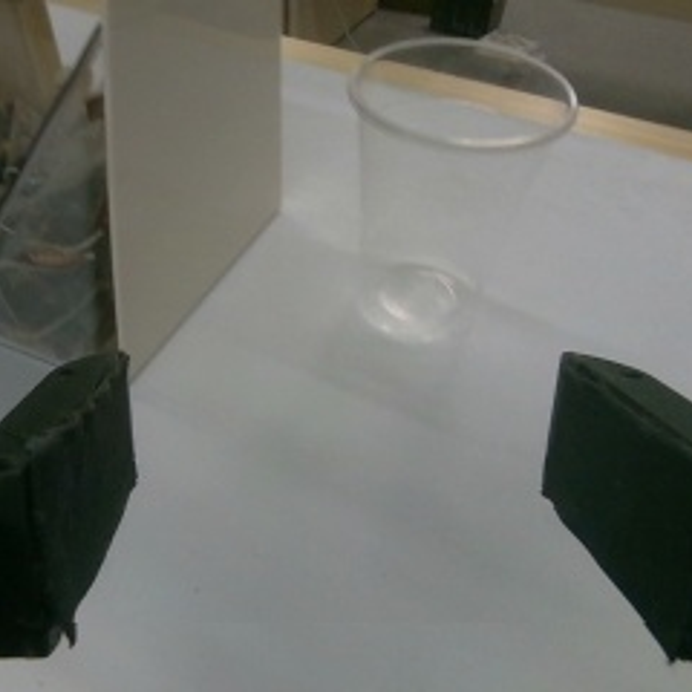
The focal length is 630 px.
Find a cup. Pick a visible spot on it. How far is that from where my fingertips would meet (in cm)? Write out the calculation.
Where the fingertips would meet: pixel (331, 382), depth ≈ 11.2 cm
Cup: pixel (468, 108), depth ≈ 22.1 cm
Forward = object depth − fingertip depth = 22.1 − 11.2 = 10.9 cm
Right of the fingertips ≈ 5.7 cm
Down from the fingertips ≈ -9.1 cm
Total distance = √(forward² + right² + down²) = √(10.9² + 5.7² + (-9.1)²) = 15.3 cm
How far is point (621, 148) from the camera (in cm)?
34.3
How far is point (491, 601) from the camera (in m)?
0.18
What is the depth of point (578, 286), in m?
0.27
